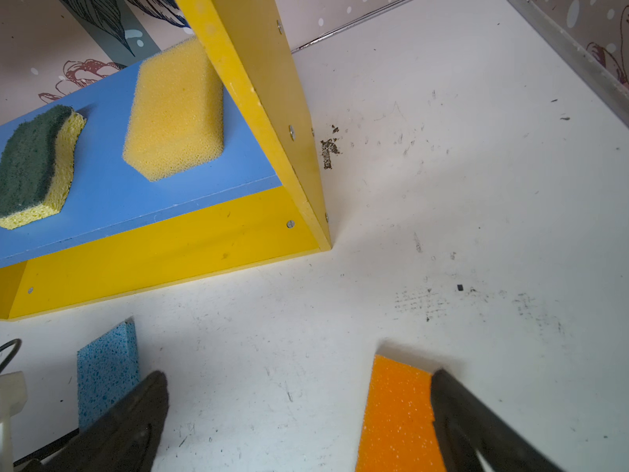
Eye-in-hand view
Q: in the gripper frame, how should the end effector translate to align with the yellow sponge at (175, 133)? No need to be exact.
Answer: 9 cm to the left, 6 cm up
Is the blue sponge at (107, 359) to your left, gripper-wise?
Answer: yep
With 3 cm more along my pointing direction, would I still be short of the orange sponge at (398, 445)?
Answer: yep
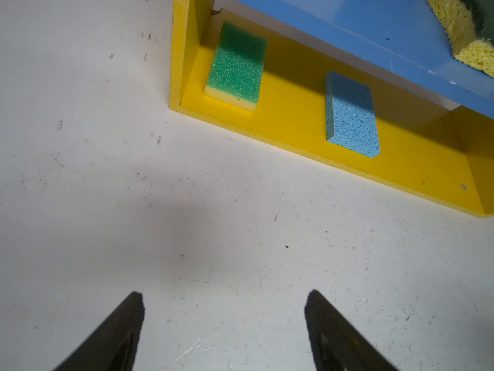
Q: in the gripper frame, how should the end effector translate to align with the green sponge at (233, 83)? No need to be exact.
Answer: 1 cm to the right, 7 cm up
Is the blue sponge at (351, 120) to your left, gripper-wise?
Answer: nope
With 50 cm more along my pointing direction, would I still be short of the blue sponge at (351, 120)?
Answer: nope
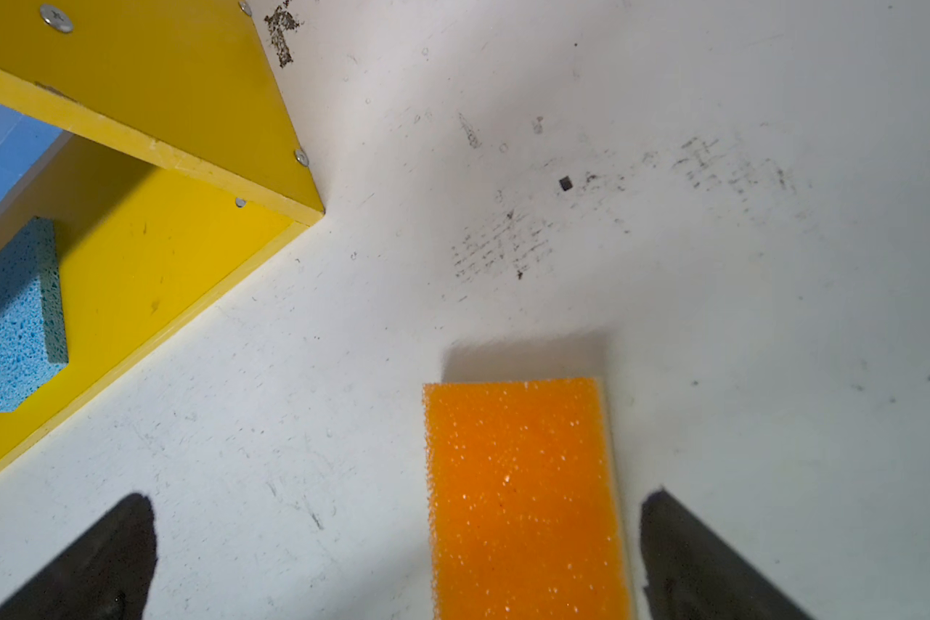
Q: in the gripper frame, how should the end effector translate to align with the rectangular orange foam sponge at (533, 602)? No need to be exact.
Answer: 5 cm to the right, 9 cm down
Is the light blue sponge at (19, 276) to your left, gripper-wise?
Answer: yep
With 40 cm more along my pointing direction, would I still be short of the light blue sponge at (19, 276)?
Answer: nope
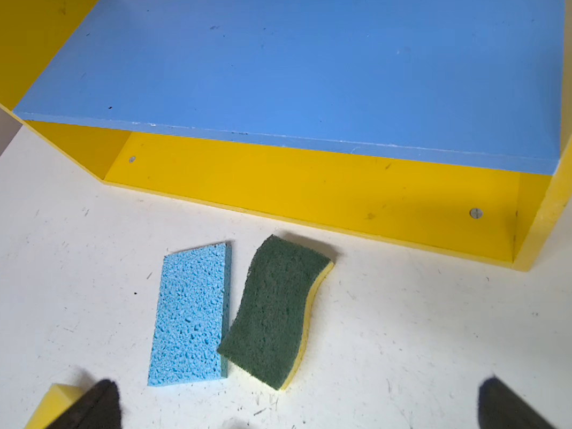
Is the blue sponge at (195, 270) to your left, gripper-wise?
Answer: yep
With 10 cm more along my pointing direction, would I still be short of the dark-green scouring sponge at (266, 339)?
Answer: yep
